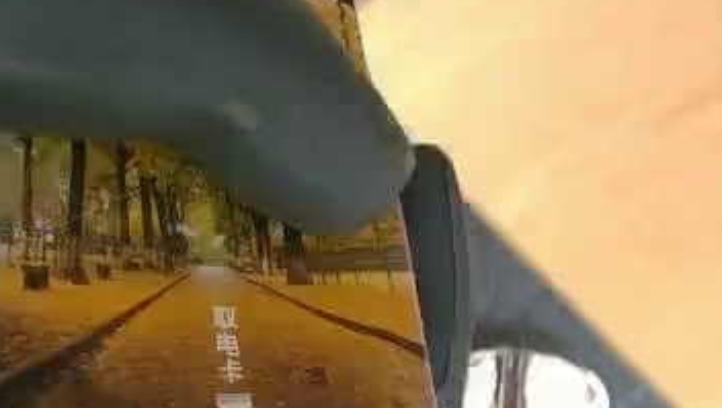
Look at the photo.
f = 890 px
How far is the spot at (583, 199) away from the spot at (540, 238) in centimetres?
2.1 centimetres.
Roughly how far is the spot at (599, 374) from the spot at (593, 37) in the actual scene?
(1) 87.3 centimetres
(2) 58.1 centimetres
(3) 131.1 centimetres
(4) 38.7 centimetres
(3) 131.1 centimetres
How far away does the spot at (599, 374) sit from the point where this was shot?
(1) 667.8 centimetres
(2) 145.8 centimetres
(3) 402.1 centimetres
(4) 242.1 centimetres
(2) 145.8 centimetres
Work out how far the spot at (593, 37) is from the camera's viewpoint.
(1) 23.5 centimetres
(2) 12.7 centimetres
(1) 23.5 centimetres
